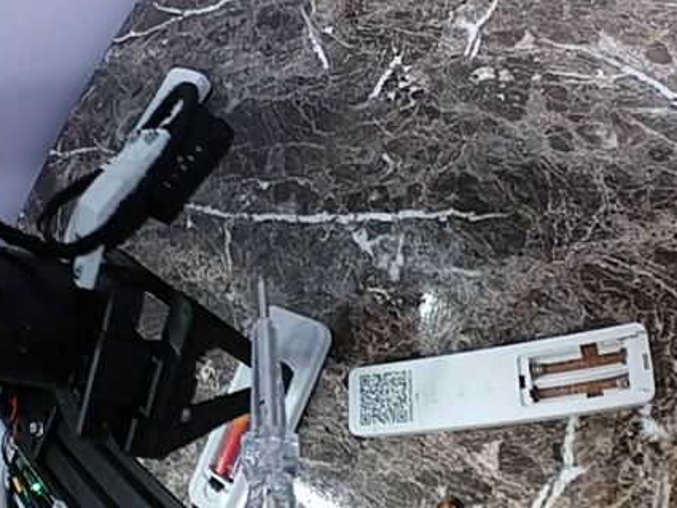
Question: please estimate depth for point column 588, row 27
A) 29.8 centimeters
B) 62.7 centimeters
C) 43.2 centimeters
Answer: A

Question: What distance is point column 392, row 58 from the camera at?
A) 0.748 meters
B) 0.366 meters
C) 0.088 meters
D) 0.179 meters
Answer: B

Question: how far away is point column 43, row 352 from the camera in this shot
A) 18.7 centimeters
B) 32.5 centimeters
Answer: A

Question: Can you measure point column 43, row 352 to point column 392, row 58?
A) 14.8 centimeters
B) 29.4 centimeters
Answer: B

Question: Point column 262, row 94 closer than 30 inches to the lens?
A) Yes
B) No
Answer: A

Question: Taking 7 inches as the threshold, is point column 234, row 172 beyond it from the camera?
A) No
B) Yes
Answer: B

